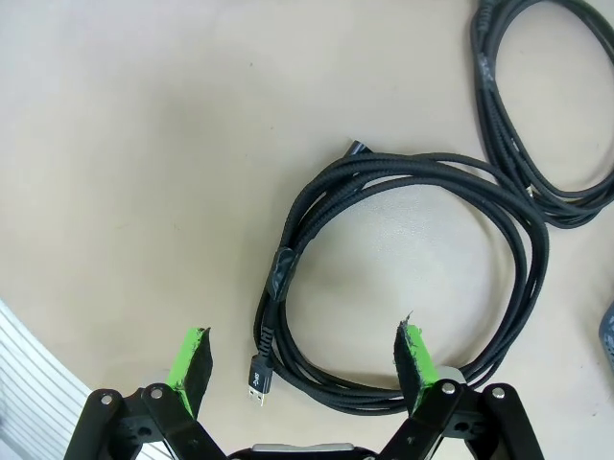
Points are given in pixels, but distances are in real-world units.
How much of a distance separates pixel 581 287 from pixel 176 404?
0.271 m

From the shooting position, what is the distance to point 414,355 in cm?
11.9

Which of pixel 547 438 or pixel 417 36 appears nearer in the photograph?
pixel 417 36

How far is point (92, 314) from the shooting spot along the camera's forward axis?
0.659ft

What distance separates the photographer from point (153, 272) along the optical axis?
0.638ft

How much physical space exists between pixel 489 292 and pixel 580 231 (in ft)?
0.286

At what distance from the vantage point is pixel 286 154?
0.181 metres

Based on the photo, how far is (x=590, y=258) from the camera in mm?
197

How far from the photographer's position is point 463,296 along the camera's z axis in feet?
0.657

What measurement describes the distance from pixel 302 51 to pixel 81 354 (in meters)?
0.251

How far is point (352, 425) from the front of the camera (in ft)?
0.729

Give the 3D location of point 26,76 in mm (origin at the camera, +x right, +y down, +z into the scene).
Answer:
(-192, -111, 162)

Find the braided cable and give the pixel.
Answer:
(289, 249)

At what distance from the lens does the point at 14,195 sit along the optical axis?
0.592 feet

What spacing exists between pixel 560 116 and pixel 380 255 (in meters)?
0.155

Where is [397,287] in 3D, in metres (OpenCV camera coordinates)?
(0.054, 0.029, 0.198)

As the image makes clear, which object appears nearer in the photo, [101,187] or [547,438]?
[101,187]

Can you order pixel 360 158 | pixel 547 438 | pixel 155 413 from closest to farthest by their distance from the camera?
1. pixel 155 413
2. pixel 360 158
3. pixel 547 438
